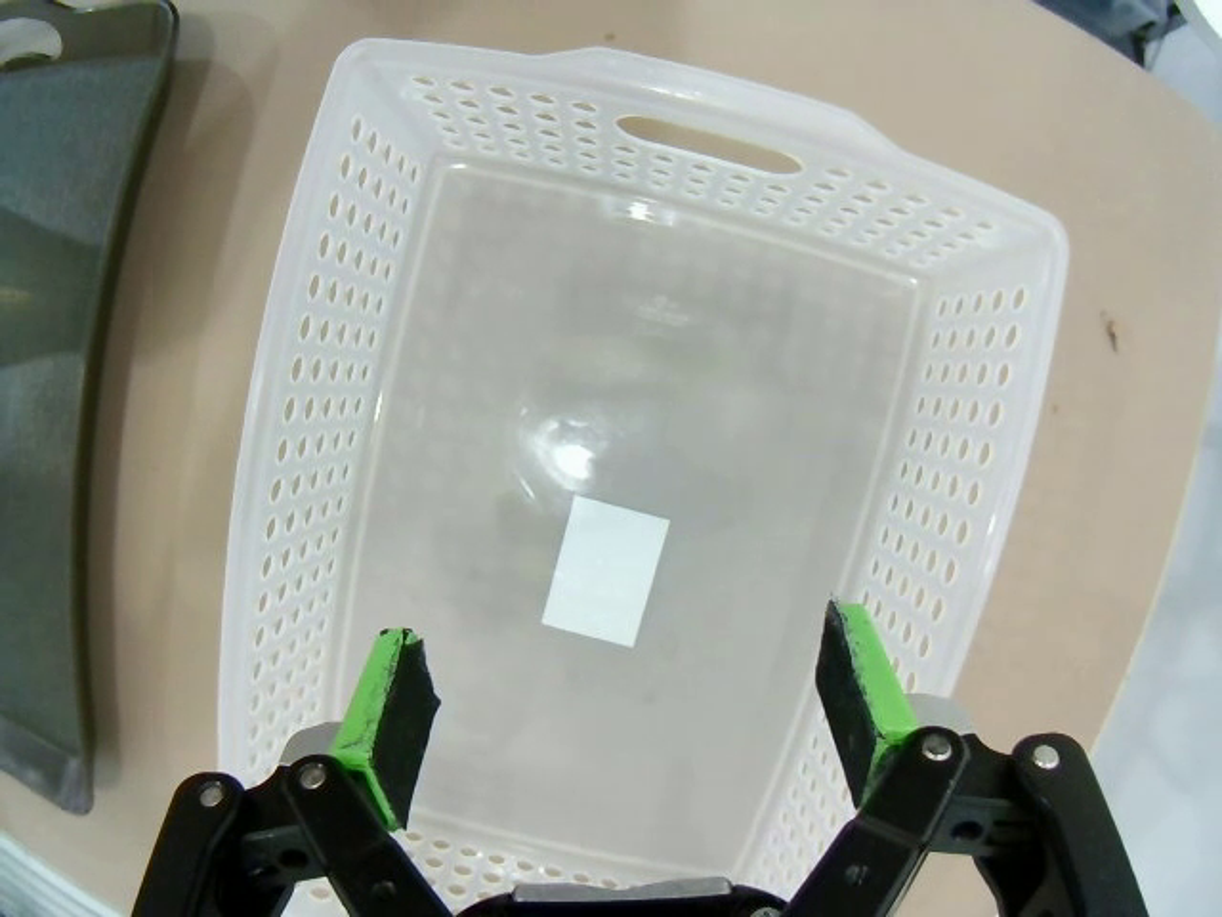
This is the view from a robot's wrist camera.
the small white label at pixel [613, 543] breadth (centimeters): 3.5
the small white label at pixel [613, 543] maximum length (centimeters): 5.0
